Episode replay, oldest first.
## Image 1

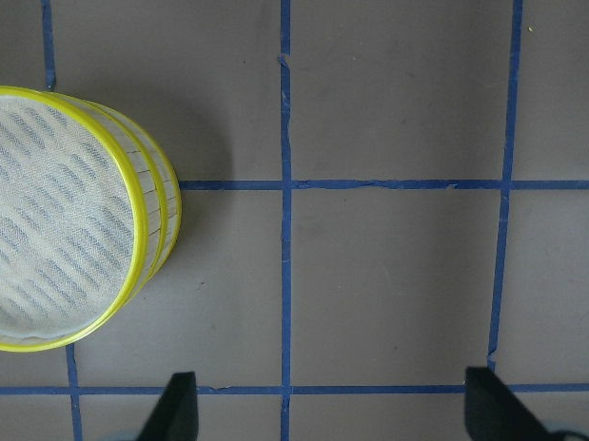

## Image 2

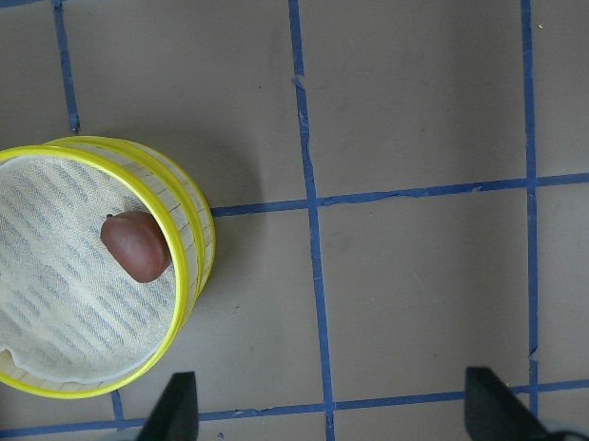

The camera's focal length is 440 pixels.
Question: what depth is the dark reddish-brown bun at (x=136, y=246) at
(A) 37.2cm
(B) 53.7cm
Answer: A

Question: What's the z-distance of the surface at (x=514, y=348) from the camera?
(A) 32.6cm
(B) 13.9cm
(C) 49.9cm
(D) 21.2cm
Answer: C

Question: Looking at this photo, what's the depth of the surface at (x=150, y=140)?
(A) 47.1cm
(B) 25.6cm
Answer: A

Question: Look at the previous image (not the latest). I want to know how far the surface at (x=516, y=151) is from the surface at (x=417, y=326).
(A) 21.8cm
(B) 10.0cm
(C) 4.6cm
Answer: A

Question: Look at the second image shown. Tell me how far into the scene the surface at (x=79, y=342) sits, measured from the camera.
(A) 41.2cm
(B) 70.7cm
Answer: A

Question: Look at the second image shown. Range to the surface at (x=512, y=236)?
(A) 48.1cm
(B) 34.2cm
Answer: A

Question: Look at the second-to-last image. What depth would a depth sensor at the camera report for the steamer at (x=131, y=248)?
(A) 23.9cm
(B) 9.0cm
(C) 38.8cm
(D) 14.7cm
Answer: C

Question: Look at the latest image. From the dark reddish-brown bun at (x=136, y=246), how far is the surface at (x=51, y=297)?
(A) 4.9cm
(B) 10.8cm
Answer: B

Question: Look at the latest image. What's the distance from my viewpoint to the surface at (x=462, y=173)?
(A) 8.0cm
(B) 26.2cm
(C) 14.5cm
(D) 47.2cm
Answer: D

